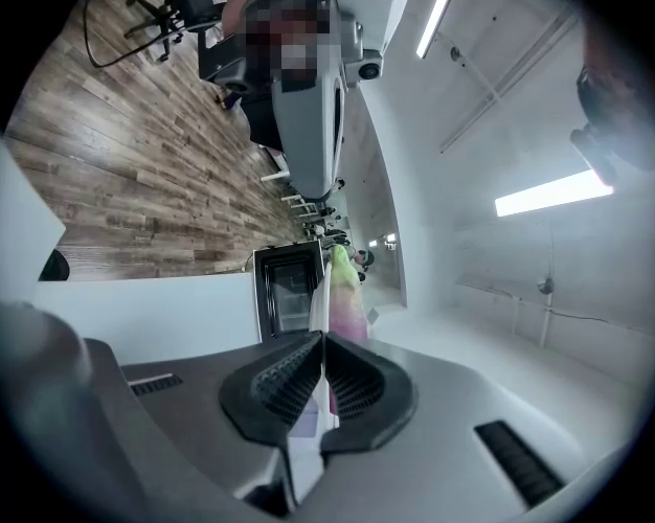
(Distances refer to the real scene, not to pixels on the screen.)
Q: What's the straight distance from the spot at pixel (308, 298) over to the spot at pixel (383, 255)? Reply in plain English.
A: It comes to 4.787m.
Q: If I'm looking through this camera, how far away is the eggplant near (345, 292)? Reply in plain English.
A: The depth is 0.143m.
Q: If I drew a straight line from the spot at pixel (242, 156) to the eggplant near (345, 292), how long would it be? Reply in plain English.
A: Somewhere around 2.528m.
